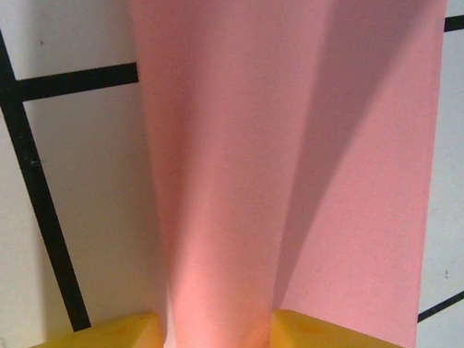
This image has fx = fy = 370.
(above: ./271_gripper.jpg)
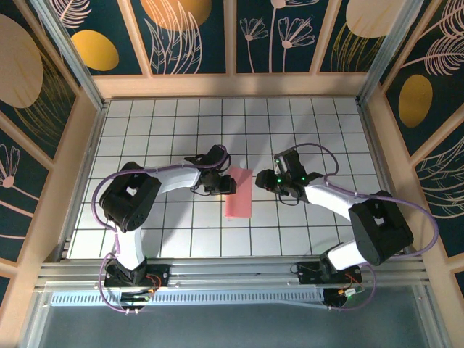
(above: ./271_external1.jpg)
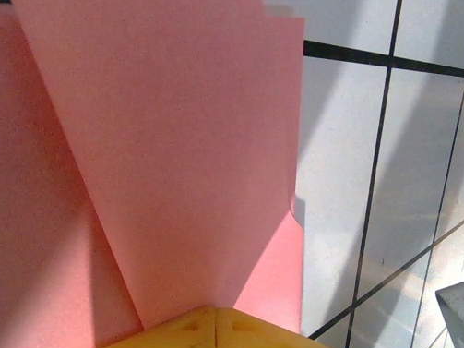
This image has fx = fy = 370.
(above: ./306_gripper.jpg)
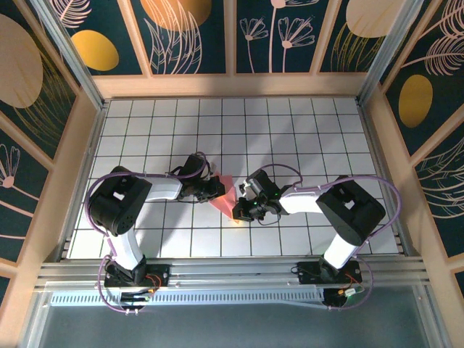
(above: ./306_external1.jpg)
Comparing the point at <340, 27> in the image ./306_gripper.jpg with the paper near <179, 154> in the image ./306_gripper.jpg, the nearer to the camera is the paper near <179, 154> in the image ./306_gripper.jpg.
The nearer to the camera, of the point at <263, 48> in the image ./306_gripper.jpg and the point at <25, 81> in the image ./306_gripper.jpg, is the point at <25, 81> in the image ./306_gripper.jpg.
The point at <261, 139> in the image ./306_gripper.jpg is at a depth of 9.4 centimetres.
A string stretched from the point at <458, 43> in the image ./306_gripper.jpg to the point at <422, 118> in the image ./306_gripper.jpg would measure 4.6 centimetres.
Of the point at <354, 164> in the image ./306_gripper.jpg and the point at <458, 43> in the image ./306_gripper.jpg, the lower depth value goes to the point at <354, 164> in the image ./306_gripper.jpg.
